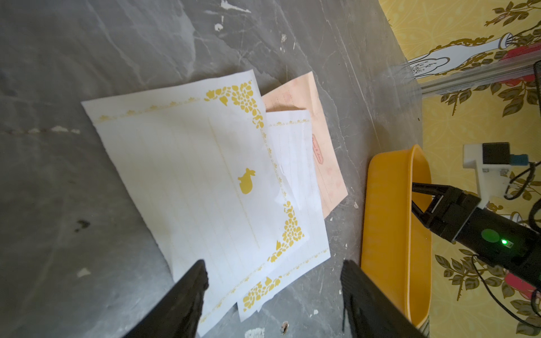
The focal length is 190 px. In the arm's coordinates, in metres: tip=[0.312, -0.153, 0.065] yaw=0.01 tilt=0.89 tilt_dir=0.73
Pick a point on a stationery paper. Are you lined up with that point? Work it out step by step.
Stationery paper: pixel (186, 143)
Where the gripper would land, going straight down: (221, 244)
Gap right in the picture ≈ -0.025 m
Gap up in the picture ≈ 0.065 m
Picture right, in the arm's axes = (cos(yaw), sin(yaw)) = (cos(0.01), sin(0.01)) = (1.000, 0.010)
Picture up, in the arm's axes = (-sin(yaw), cos(yaw)) = (-0.010, 1.000)
Move = gap right · picture right + gap up · picture up = -0.025 · (1.000, 0.010) + 0.065 · (-0.010, 1.000) = (-0.026, 0.065) m
New position = tip + move = (0.312, -0.153) + (-0.026, 0.065) = (0.286, -0.088) m
Length of the move = √((-0.026)² + 0.065²) = 0.070 m
Lined up (within 0.02 m)? 0.070 ≥ 0.02, so no
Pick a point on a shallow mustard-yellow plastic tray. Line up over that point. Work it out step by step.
Shallow mustard-yellow plastic tray: pixel (397, 240)
Where the gripper would land, going straight down: (221, 244)
Gap right in the picture ≈ 0.219 m
Gap up in the picture ≈ -0.032 m, after correcting for the viewing angle (in raw pixels, the point is above the landing spot)
Picture right, in the arm's axes = (cos(yaw), sin(yaw)) = (cos(0.01), sin(0.01)) = (1.000, 0.010)
Picture up, in the arm's axes = (-sin(yaw), cos(yaw)) = (-0.010, 1.000)
Move = gap right · picture right + gap up · picture up = 0.219 · (1.000, 0.010) + (-0.032) · (-0.010, 1.000) = (0.219, -0.030) m
New position = tip + move = (0.312, -0.153) + (0.219, -0.030) = (0.531, -0.183) m
Length of the move = √(0.219² + (-0.030)²) = 0.221 m
Already lined up (within 0.02 m)? 0.221 ≥ 0.02, so no
